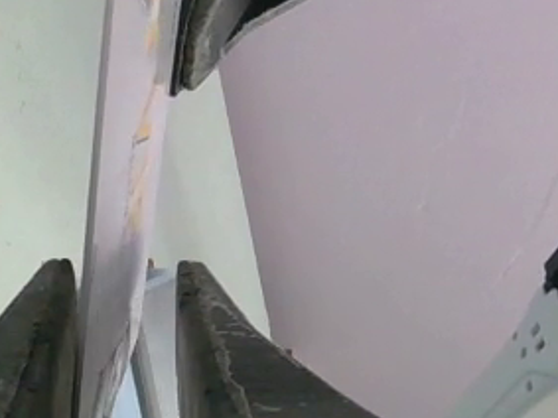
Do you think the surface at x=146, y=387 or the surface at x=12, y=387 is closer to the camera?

the surface at x=12, y=387

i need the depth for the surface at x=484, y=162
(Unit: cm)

about 87.4 centimetres

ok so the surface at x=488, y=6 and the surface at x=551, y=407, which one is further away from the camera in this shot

the surface at x=488, y=6

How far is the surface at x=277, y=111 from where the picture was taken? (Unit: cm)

about 88.7 centimetres

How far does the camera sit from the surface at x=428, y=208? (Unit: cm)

about 89.0 centimetres

